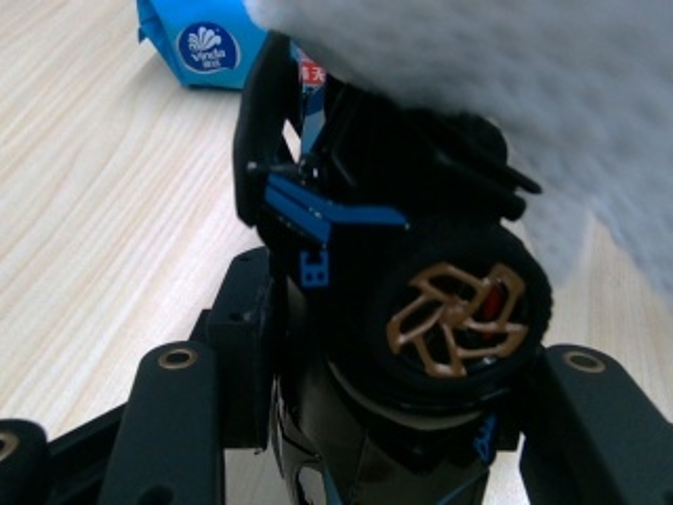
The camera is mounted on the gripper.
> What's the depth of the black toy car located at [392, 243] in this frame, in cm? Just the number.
6.3
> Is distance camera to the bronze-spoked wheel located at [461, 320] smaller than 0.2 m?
Yes
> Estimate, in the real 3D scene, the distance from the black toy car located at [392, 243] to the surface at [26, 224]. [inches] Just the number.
9.0
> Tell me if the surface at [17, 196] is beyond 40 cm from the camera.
No
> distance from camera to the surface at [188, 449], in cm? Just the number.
5.2
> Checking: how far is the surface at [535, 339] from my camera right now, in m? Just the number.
0.070
